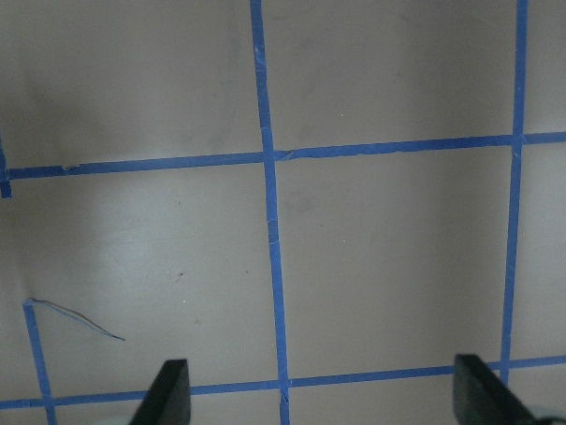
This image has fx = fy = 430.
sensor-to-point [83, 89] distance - 0.39 m
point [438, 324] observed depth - 0.45 m
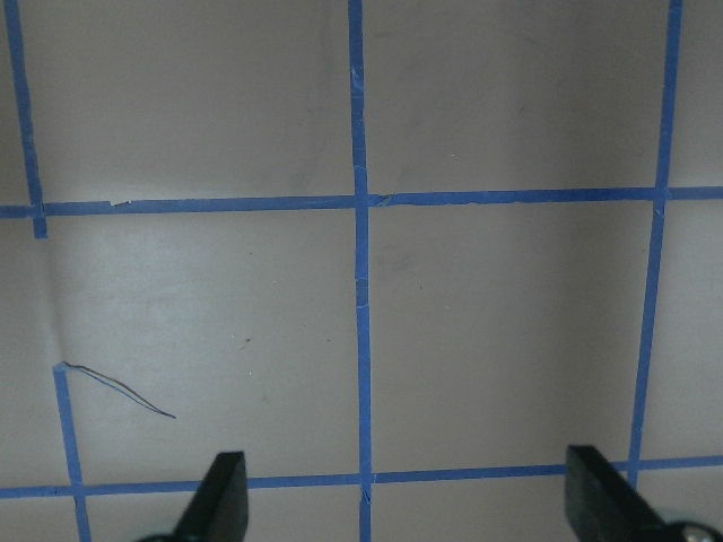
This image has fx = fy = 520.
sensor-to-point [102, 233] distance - 0.40 m
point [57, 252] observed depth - 0.40 m
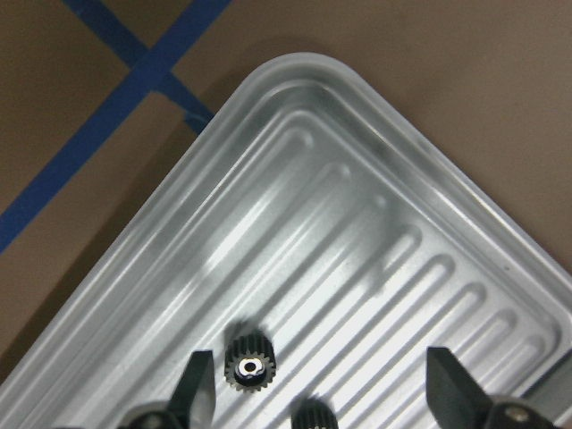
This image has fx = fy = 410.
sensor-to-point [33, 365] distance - 0.17 m
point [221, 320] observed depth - 0.18 m
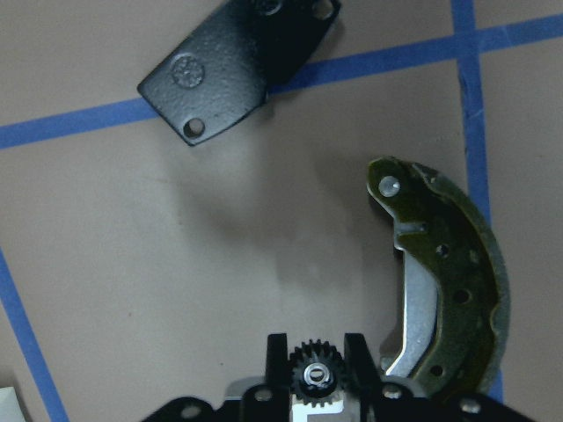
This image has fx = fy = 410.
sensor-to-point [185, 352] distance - 0.21 m
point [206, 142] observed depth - 0.18 m
